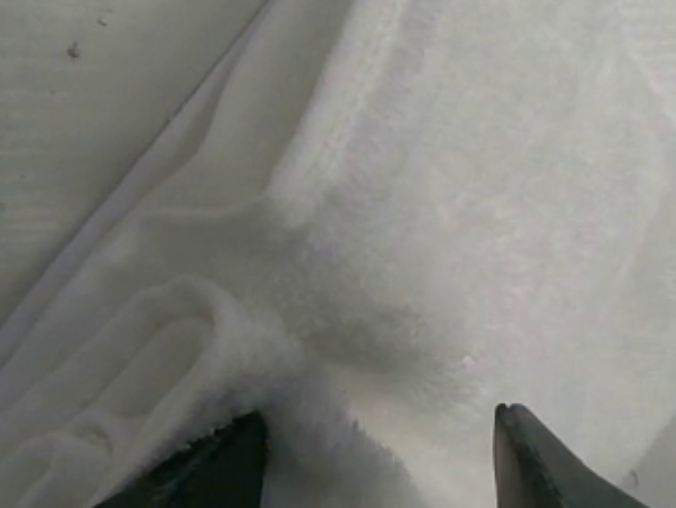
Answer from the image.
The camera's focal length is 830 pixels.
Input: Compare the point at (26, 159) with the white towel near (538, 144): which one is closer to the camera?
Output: the point at (26, 159)
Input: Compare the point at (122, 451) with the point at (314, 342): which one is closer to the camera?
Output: the point at (122, 451)
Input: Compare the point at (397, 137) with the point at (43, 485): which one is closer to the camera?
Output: the point at (43, 485)
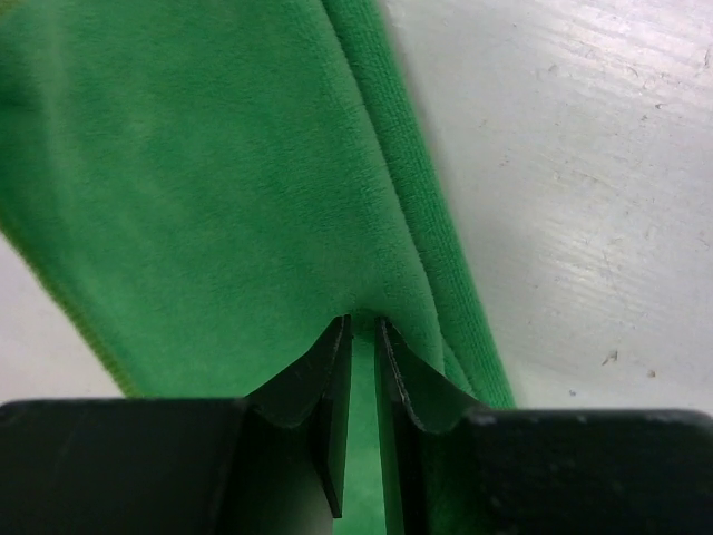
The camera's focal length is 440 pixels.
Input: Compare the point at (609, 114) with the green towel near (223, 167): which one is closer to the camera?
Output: the point at (609, 114)
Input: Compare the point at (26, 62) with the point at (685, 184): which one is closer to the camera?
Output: the point at (685, 184)
